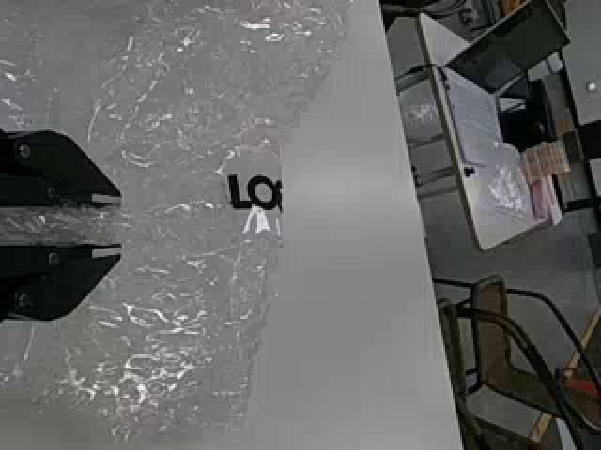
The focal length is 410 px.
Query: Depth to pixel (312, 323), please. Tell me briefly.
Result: 33.0cm or so.
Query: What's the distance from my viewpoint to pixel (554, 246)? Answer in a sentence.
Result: The camera is 521.5cm from pixel (554, 246).
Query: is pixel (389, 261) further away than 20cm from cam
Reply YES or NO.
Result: YES
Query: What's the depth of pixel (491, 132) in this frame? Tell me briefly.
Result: Approximately 115.6cm.
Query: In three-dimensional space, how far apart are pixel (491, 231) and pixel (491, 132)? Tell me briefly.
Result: About 30.4cm.
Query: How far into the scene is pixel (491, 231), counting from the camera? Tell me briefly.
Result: Somewhere near 104.2cm.
